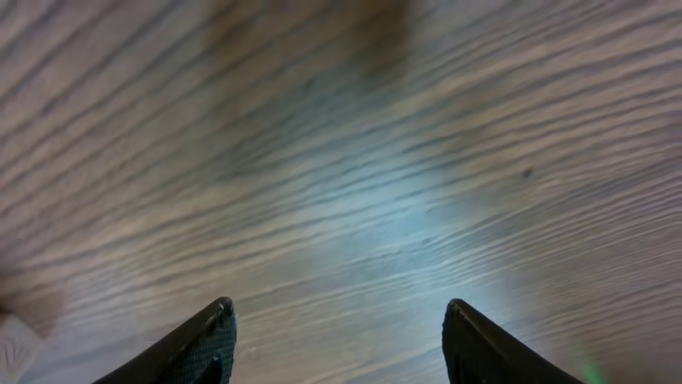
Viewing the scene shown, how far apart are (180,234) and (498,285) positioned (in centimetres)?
16.9

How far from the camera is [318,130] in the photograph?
0.136 m

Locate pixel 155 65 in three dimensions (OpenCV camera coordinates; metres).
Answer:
(-0.064, -0.044, 0.120)

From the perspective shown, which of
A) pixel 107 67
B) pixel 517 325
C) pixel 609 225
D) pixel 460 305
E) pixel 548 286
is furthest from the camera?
pixel 517 325

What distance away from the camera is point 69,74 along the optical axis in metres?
0.121

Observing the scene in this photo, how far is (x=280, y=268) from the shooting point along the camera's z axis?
0.179 m

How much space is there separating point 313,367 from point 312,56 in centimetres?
20.4

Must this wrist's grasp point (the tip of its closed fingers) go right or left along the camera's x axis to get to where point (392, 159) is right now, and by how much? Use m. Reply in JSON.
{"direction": "right", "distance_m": 0.023}

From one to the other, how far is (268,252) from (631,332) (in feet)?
0.779

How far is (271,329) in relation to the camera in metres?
0.209

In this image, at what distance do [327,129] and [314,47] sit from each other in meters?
0.031

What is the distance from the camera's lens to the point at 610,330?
0.219 metres

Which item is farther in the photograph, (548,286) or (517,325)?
(517,325)

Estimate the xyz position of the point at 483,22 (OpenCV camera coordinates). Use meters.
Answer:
(0.049, -0.056, 0.115)

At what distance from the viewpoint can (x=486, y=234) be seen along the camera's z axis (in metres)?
0.170

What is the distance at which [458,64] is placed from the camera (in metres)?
0.123

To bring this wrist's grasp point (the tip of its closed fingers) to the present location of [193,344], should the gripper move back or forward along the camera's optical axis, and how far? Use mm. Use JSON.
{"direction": "back", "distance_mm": 26}

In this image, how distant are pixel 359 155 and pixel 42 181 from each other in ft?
0.443

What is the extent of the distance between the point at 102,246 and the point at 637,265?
278 millimetres

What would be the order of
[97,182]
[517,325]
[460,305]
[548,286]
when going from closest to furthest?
[460,305] < [97,182] < [548,286] < [517,325]

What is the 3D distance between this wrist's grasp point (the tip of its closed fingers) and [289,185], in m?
0.070

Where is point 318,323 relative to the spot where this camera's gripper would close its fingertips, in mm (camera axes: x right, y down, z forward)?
(-12, 45, 112)

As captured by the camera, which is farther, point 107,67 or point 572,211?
point 572,211

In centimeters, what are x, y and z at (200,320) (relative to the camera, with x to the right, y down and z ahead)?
(-3.1, 2.9, 7.7)

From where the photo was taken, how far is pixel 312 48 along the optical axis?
0.118 meters

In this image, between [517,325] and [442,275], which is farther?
[517,325]

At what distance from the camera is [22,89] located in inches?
4.85
